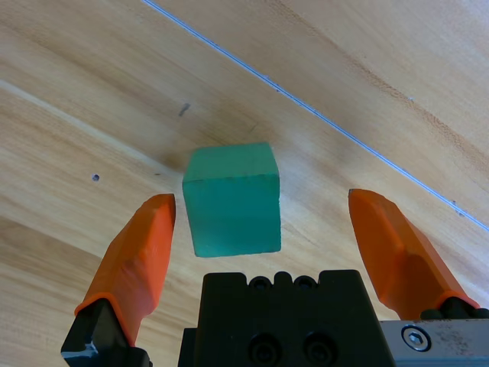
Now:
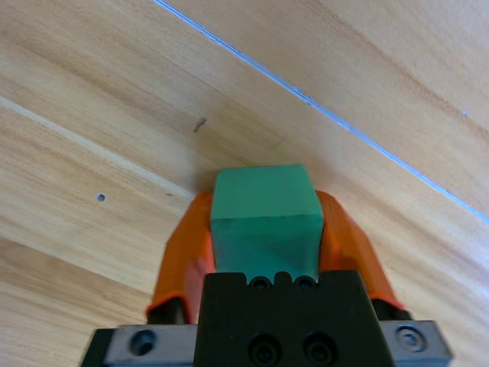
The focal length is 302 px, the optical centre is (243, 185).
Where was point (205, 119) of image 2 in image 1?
[188, 105]
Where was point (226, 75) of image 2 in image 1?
[206, 65]
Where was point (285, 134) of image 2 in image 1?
[258, 117]
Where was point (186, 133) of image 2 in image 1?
[172, 117]
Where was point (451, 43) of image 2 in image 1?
[394, 38]
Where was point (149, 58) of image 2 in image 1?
[140, 51]
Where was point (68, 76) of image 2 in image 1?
[70, 66]
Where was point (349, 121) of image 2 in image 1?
[313, 106]
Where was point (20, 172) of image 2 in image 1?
[23, 154]
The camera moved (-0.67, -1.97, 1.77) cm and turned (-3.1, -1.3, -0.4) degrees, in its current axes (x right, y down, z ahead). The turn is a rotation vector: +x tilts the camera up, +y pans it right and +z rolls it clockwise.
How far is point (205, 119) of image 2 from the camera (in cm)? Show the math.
In image 1: (188, 105)
Lens distortion: small
Without the rotation = (188, 105) rotated by (3.1, 1.3, 0.4) degrees = (195, 87)
Disparity in y = 87 - 119 = -32 px
Pixels from centre = 87 - 185 = -98 px
Depth = (focal length * move down - pixels from centre * move ahead) / disparity = (302 * (-1.97) - (-98) * 1.77) / (-32) = (-594.94 - (-173.46)) / (-32) = -421.48 / (-32) = 13.2 cm
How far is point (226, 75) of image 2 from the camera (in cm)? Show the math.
In image 1: (206, 65)
Lens distortion: small
Without the rotation = (206, 65) rotated by (3.1, 1.3, 0.4) degrees = (213, 46)
Disparity in y = 46 - 75 = -29 px
Pixels from centre = 46 - 185 = -139 px
Depth = (focal length * move down - pixels from centre * move ahead) / disparity = (302 * (-1.97) - (-139) * 1.77) / (-29) = (-594.94 - (-246.03)) / (-29) = -348.91 / (-29) = 12.0 cm
